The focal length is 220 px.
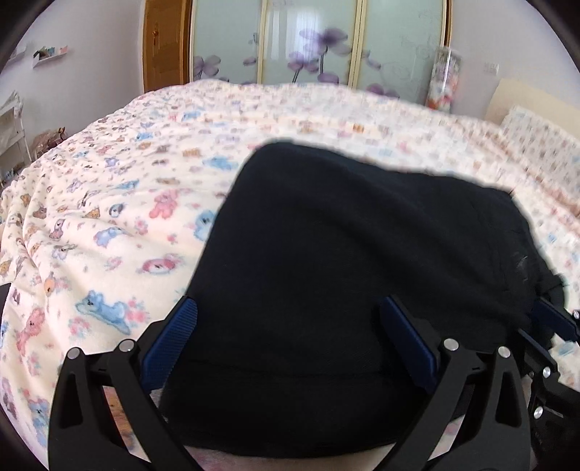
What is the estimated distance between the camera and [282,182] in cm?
15.0

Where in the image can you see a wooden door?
(163, 44)

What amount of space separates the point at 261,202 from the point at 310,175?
0.135 feet

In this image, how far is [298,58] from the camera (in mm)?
1489

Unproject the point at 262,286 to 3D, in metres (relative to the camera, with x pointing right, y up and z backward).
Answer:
(-0.013, -0.025, -0.108)

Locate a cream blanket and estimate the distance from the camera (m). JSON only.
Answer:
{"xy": [109, 225], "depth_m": 0.165}

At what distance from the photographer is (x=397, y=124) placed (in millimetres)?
536

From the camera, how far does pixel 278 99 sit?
671mm

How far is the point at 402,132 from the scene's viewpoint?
1.409 ft

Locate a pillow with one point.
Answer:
(544,134)

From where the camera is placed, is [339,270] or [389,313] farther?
[339,270]

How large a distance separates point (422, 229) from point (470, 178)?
0.34 m

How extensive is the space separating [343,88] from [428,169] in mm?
900

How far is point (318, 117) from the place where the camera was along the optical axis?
0.42 meters

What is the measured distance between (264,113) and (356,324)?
0.48 m

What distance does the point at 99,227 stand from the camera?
6.32 inches

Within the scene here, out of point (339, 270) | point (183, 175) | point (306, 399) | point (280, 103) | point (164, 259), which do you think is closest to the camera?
point (306, 399)

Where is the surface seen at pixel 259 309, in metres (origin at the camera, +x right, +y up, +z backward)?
(-0.014, -0.035, -0.102)

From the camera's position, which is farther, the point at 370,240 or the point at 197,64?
the point at 197,64

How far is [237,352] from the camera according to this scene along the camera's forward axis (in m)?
0.09
